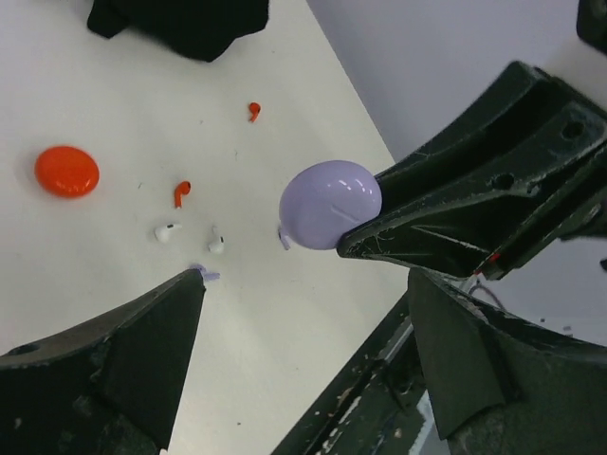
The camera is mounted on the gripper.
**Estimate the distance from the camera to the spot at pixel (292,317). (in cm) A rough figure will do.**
45 centimetres

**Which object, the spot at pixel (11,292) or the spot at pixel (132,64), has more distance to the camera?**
the spot at pixel (132,64)

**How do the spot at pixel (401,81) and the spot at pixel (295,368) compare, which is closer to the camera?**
the spot at pixel (295,368)

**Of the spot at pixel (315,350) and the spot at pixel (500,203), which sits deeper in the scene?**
the spot at pixel (315,350)

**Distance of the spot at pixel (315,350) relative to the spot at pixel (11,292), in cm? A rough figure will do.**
31 centimetres

